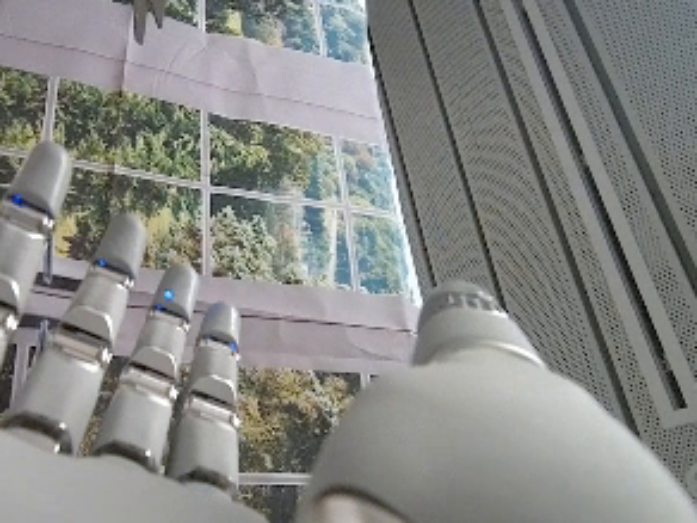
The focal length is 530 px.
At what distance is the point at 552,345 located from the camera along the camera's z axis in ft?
4.763

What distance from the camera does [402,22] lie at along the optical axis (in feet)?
6.821

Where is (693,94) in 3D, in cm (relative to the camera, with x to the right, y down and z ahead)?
(65.1, -29.4, 134.7)

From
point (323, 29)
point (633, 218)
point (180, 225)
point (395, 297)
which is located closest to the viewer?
point (180, 225)

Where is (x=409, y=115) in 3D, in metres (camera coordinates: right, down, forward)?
(0.170, -0.438, 1.964)

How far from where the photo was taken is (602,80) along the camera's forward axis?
149.1cm

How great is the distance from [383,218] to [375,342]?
6.84 inches

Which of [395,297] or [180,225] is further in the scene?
[395,297]

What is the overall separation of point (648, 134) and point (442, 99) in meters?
0.624

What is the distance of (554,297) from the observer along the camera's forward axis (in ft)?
4.829

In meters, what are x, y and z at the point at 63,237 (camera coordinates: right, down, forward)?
(-0.316, -0.029, 0.541)

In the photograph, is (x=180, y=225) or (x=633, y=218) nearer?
(x=180, y=225)

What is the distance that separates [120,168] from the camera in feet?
2.016

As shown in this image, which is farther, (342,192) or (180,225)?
(342,192)

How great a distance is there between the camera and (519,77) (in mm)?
1666

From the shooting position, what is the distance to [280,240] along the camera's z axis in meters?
0.686

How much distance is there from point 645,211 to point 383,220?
2.653 ft

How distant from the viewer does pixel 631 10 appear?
1471mm

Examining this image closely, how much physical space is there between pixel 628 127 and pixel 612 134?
0.035 meters

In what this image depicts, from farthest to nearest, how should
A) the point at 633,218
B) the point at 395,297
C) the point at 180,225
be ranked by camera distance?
1. the point at 633,218
2. the point at 395,297
3. the point at 180,225

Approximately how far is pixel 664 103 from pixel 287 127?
93.7 cm

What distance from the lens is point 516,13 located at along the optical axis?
1709 mm

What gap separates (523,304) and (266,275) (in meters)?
1.023
